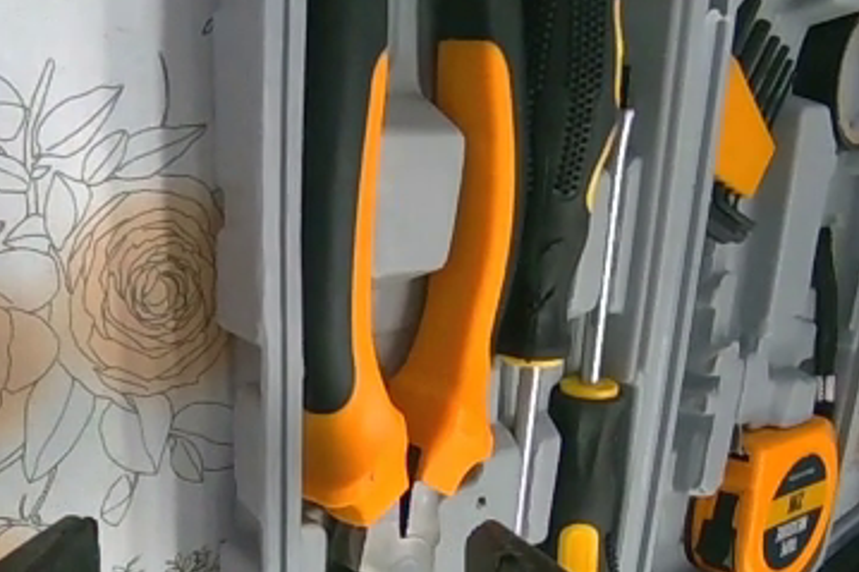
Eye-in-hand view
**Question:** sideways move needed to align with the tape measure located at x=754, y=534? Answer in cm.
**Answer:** right by 14.6 centimetres

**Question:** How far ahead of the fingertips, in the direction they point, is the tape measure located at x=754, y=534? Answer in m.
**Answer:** 0.075 metres

